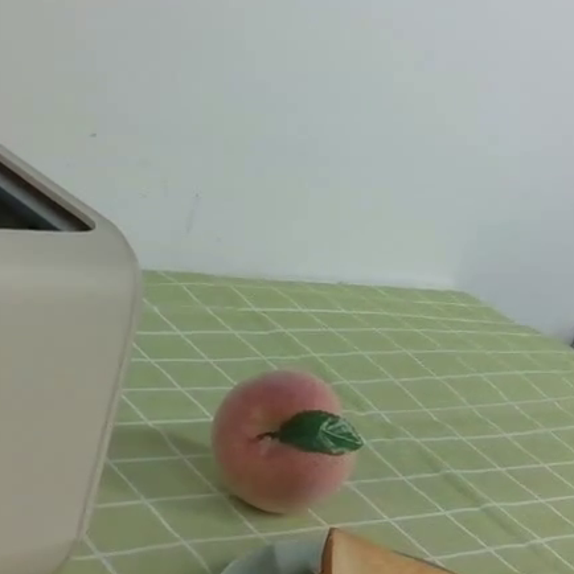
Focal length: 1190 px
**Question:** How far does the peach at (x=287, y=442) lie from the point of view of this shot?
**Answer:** 0.622 m

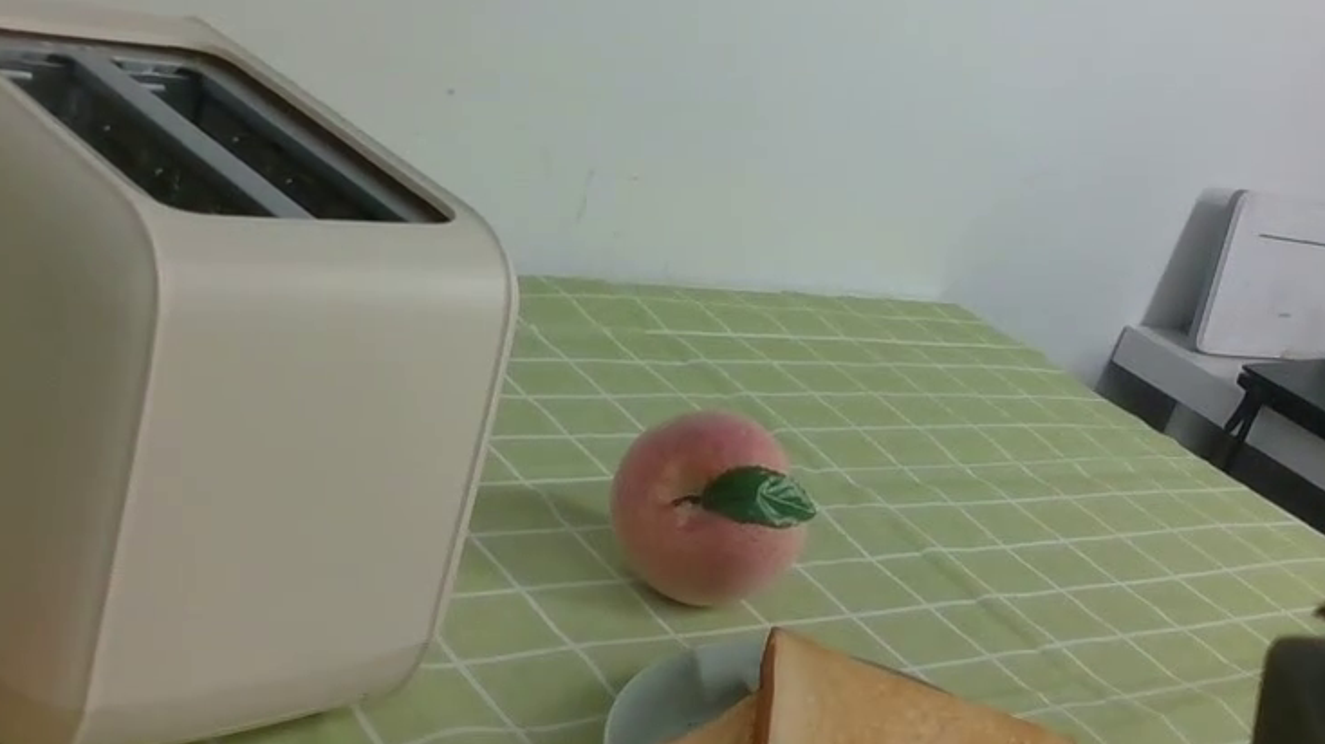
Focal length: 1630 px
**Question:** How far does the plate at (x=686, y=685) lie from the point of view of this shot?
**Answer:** 0.574 m

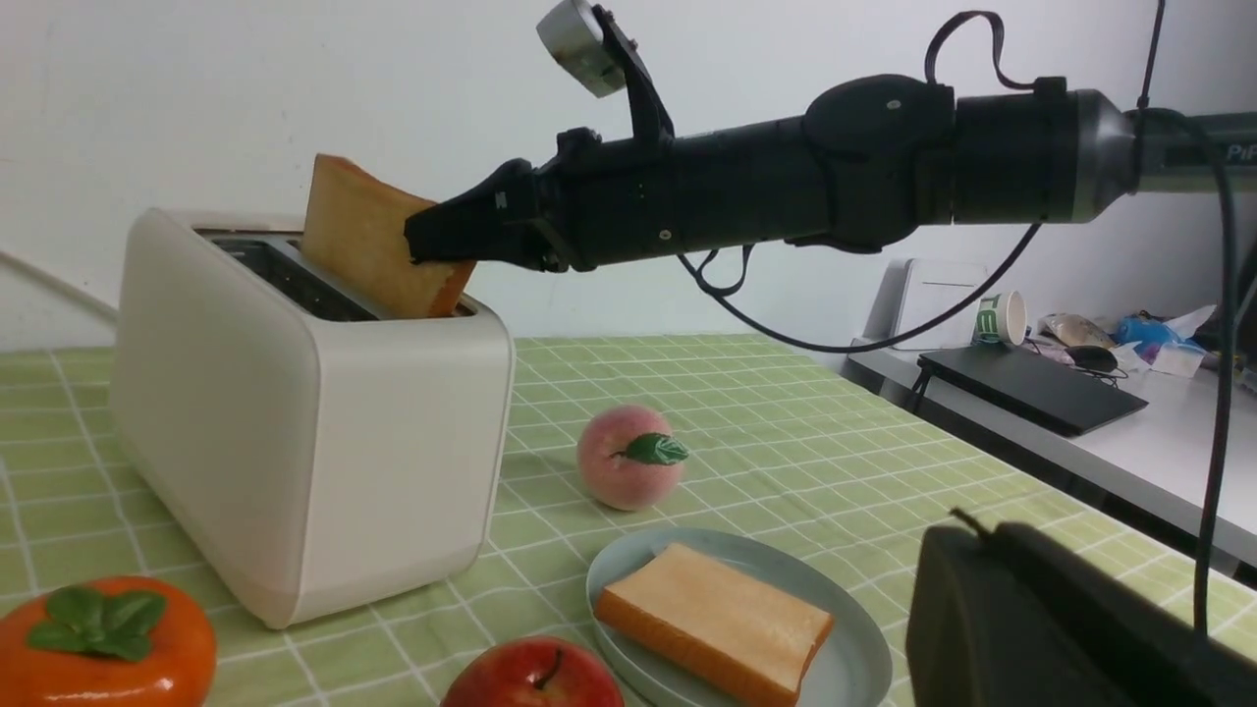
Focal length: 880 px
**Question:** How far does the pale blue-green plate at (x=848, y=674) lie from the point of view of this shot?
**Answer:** 0.530 m

